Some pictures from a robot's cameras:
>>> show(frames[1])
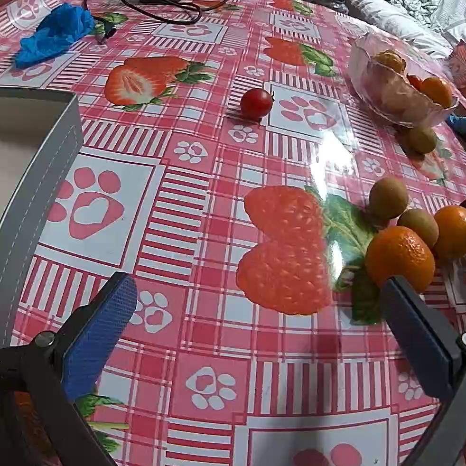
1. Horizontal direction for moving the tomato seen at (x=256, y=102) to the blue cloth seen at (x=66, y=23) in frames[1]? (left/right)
left
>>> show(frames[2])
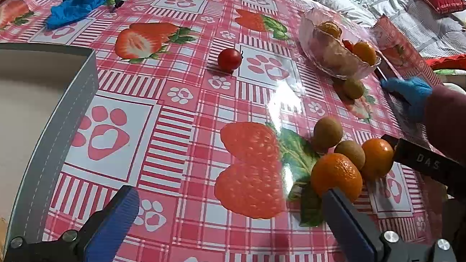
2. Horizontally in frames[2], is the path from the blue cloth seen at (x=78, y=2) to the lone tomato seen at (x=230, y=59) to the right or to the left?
right
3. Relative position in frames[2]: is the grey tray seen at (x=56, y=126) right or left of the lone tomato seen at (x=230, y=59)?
left
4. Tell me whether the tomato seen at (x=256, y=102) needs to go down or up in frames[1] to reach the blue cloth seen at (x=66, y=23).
up
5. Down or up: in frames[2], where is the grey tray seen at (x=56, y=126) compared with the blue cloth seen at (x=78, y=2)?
down
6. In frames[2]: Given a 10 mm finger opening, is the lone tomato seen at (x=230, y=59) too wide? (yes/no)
yes
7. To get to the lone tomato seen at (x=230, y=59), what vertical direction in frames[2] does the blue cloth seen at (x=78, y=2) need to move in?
down
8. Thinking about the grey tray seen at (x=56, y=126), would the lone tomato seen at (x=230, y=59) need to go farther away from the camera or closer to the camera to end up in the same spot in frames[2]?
closer
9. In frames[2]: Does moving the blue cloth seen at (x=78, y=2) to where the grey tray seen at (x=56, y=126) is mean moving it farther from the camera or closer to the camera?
closer
